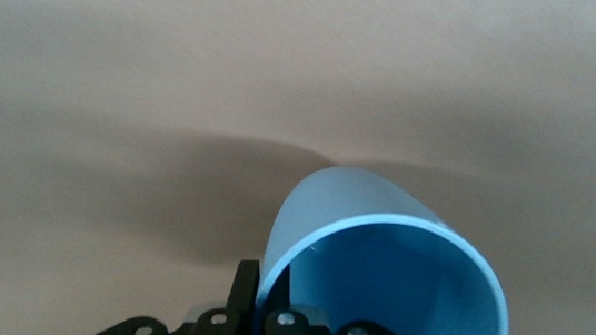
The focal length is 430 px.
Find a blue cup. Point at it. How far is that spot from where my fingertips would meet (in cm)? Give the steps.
Where the fingertips would meet: pixel (263, 303), depth ≈ 16.4 cm
Blue cup: pixel (369, 255), depth ≈ 22.4 cm
Ahead = object depth - fingertip depth = 22.4 - 16.4 = 6.0 cm
Right of the fingertips ≈ 5.2 cm
Down from the fingertips ≈ -0.3 cm
Distance = sqrt(ahead^2 + right^2 + down^2) = sqrt(6.0^2 + 5.2^2 + (-0.3)^2) = 7.9 cm
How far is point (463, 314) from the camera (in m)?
0.149
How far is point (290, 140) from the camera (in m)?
0.236
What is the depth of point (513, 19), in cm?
22.8
